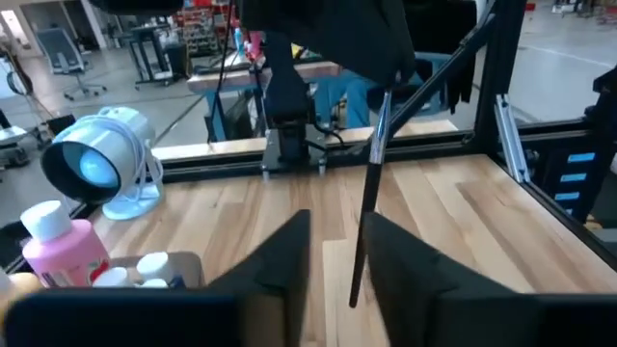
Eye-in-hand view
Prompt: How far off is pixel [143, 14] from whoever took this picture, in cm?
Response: Pixel [143, 14] has a depth from the camera of 13.8 cm.

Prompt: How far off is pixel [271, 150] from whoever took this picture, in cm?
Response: Pixel [271, 150] has a depth from the camera of 64.1 cm.

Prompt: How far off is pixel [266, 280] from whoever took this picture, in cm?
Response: Pixel [266, 280] has a depth from the camera of 6.1 cm.

